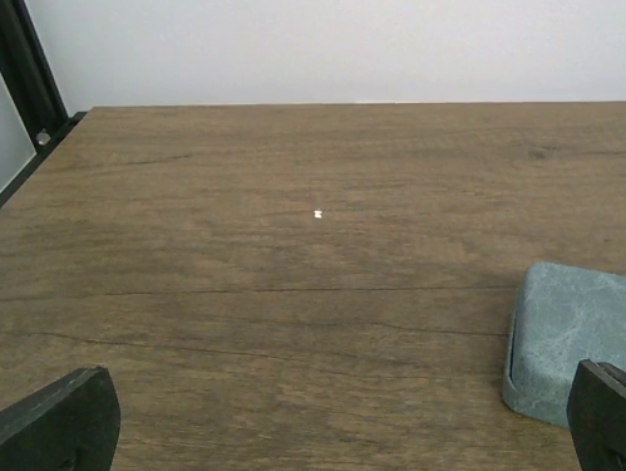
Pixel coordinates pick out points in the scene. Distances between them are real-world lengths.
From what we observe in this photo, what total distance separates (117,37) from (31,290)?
0.870 ft

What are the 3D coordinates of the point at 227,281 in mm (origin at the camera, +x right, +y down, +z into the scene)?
(-47, 25, 277)

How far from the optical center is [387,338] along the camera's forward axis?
9.45 inches

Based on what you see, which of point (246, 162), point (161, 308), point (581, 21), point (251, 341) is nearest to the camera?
point (251, 341)

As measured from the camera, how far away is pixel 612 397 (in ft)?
0.258

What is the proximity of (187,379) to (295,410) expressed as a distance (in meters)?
0.053

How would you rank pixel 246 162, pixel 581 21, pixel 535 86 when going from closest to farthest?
pixel 246 162
pixel 581 21
pixel 535 86

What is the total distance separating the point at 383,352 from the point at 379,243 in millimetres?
80

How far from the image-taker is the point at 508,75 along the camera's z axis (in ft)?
1.472

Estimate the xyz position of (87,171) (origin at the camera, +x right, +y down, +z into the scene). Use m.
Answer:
(-0.170, -0.048, 0.376)

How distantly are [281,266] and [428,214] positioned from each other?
0.102 meters

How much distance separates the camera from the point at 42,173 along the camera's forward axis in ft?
1.237

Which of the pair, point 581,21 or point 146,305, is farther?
point 581,21

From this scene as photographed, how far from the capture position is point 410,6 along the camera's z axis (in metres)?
0.412

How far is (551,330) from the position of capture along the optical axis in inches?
7.66

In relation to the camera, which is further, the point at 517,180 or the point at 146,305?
the point at 517,180

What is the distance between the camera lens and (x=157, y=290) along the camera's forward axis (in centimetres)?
27.5

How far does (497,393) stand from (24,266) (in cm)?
26.8

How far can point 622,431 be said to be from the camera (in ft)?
0.250

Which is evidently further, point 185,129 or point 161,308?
point 185,129

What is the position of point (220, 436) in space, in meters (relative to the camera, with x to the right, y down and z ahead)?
(-0.038, 0.082, 0.207)

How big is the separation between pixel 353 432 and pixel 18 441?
154 mm

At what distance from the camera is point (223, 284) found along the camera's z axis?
0.275 meters
